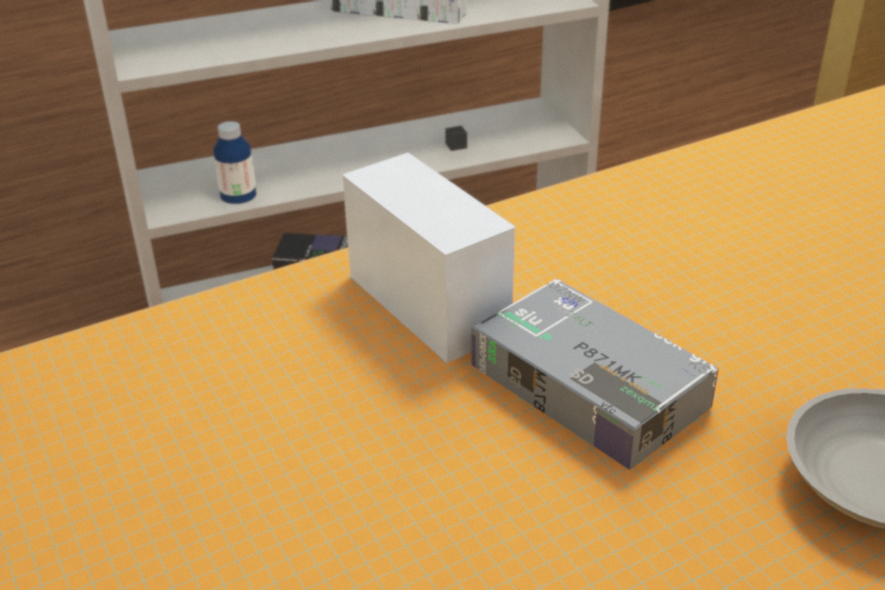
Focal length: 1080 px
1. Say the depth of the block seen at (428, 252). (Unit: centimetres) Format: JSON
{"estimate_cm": 48.3}
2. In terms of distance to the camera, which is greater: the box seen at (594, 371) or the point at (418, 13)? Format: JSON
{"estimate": "point at (418, 13)"}
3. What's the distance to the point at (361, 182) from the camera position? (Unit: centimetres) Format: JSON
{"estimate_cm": 52.4}
